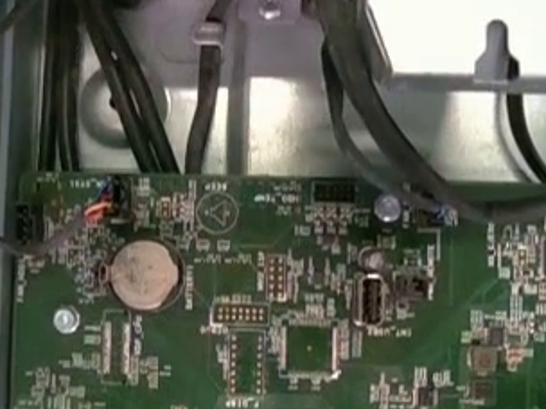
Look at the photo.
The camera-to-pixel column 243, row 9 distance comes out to 230 millimetres.
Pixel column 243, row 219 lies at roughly 212 millimetres from the camera.
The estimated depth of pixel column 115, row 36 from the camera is 224 millimetres.
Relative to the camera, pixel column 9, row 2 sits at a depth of 210 millimetres.
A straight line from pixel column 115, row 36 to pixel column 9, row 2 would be 32 millimetres long.
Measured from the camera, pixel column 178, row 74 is 234 millimetres away.
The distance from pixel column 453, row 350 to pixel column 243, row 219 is 73 millimetres.
